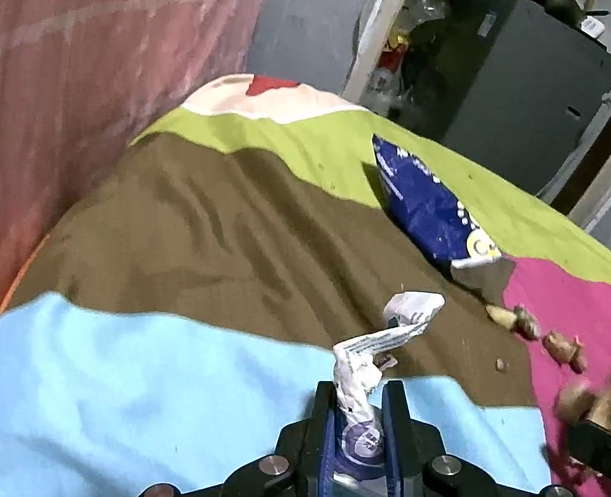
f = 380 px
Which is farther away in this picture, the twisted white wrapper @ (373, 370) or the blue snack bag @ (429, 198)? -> blue snack bag
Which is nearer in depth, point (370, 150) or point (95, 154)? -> point (95, 154)
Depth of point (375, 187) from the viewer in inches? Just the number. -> 10.8
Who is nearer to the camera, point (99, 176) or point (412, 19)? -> point (99, 176)
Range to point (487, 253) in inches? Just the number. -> 8.2
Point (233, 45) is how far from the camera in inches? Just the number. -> 18.5
